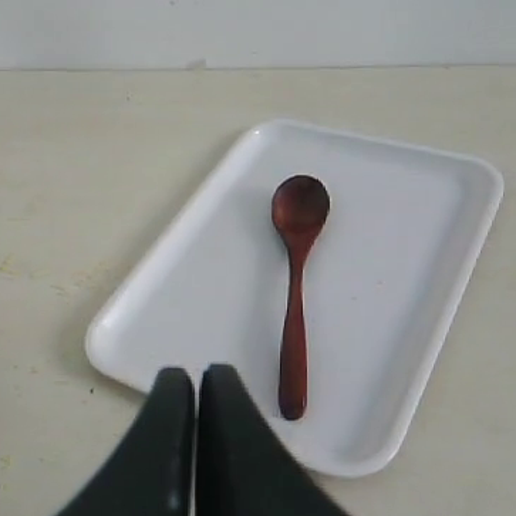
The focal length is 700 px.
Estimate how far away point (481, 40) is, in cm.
57.0
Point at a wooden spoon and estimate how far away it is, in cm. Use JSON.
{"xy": [303, 198], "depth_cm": 48.0}
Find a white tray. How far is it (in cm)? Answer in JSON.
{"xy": [394, 255], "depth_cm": 45.3}
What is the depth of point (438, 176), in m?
0.50
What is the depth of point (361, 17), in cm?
57.7
